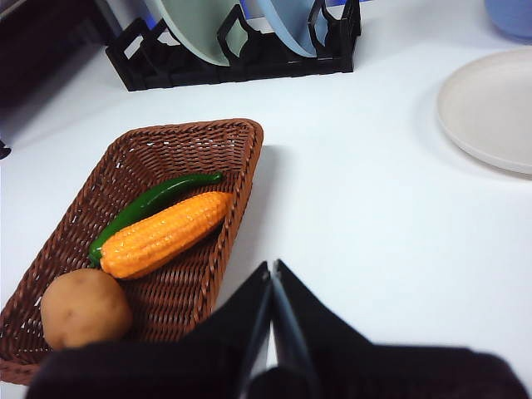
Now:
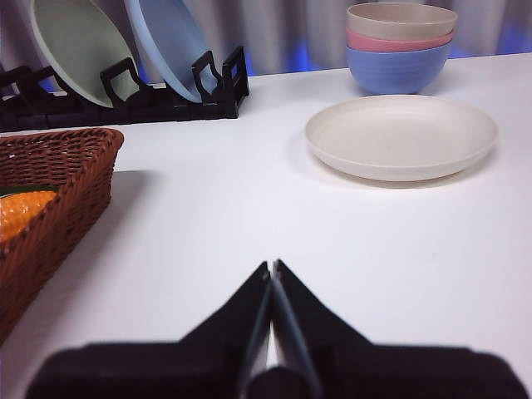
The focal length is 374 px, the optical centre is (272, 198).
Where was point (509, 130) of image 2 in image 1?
out of view
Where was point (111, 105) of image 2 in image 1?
[228, 64]
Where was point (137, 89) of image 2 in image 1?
[246, 37]
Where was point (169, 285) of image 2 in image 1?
[322, 279]
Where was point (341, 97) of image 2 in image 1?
[471, 37]
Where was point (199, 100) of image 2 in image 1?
[314, 55]
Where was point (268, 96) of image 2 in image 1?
[384, 33]
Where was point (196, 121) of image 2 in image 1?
[311, 76]
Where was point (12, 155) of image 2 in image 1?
[166, 142]
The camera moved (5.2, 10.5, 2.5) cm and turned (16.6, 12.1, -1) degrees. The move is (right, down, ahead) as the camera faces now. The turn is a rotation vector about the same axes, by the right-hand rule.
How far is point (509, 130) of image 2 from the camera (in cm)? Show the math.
Match in image 1: out of view, so can't triangulate
Depth by eye: about 43.5 cm
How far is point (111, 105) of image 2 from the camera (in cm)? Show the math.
Match in image 1: (228, 64)
Lens distortion: small
Corrected for the turn = (228, 64) rotated by (-16.6, -12.1, 1) degrees = (151, 173)
Parallax in y = 173 - 105 = 68 px
Pixels from centre = 173 - 198 = -25 px
Depth = (focal length * move down - pixels from centre * move ahead) / parallax = (374 * 10.5 - (-25) * 2.5) / 68 = (3927 - (-62.5)) / 68 = 3989.5 / 68 = 58.7 cm
